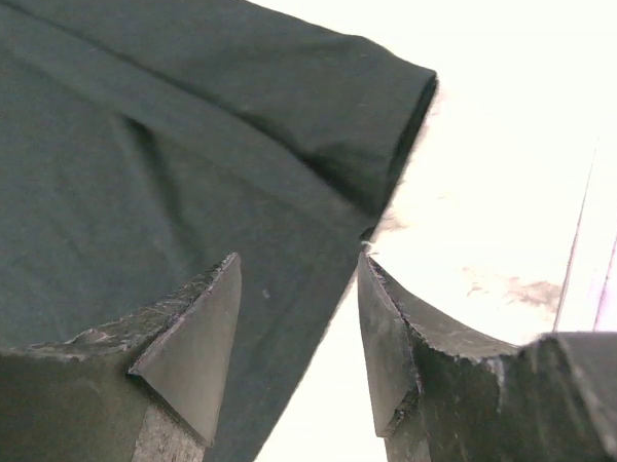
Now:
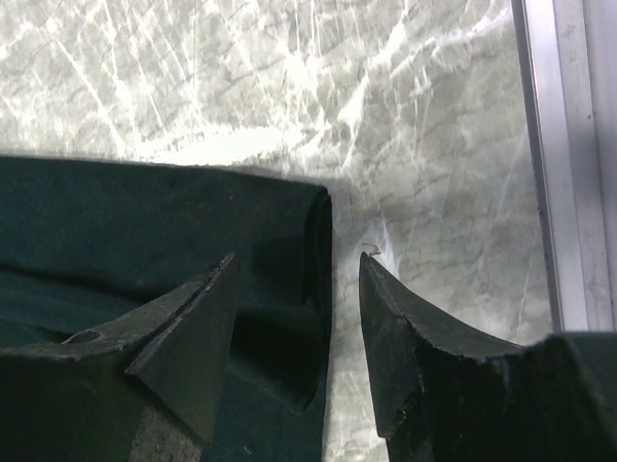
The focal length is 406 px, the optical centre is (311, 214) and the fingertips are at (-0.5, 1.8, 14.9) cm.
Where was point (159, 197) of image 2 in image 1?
[299, 39]
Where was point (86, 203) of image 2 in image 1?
[228, 26]
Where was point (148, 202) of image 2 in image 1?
[287, 41]
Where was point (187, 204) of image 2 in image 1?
[319, 53]
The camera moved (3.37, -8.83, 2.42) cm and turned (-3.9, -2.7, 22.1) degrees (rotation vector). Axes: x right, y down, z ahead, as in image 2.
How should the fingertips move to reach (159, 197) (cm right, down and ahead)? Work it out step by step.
Same point in image 1: (299, 39)
Lens distortion: small
Without the rotation = (299, 39) rotated by (3.9, 2.7, -22.1) degrees = (246, 21)
Disparity in y = 21 - 197 = -176 px
Pixels from centre = 21 - 214 = -193 px
Depth = (focal length × move down - pixels from centre × move ahead) / disparity = (406 × (-8.83) - (-193) × 2.42) / (-176) = (-3584.98 - (-467.06)) / (-176) = -3117.92 / (-176) = 17.7 cm
Right of the camera = (x - centre x) × depth / focal length = (159 - 311) × 17.7 / 406 = -6.6 cm
Down from the camera = (y - centre y) × depth / focal length = (197 - 214) × 17.7 / 406 = -0.7 cm
Offset = (right, down, depth) - fingertips = (-6.6, -0.7, 17.7) - (-0.5, 1.8, 14.9) = (-6.1, -2.5, 2.8) cm
Between the fingers? no
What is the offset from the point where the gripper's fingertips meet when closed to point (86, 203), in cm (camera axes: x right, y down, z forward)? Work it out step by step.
Same point in image 1: (228, 26)
Lens distortion: small
Without the rotation = (228, 26) rotated by (3.9, 2.7, -22.1) degrees = (174, 38)
Disparity in y = 38 - 203 = -165 px
Pixels from centre = 38 - 214 = -176 px
Depth = (focal length × move down - pixels from centre × move ahead) / disparity = (406 × (-8.83) - (-176) × 2.42) / (-165) = (-3584.98 - (-425.92)) / (-165) = -3159.06 / (-165) = 19.1 cm
Right of the camera = (x - centre x) × depth / focal length = (86 - 311) × 19.1 / 406 = -10.6 cm
Down from the camera = (y - centre y) × depth / focal length = (203 - 214) × 19.1 / 406 = -0.5 cm
Offset = (right, down, depth) - fingertips = (-10.6, -0.5, 19.1) - (-0.5, 1.8, 14.9) = (-10.1, -2.3, 4.2) cm
Between the fingers? no
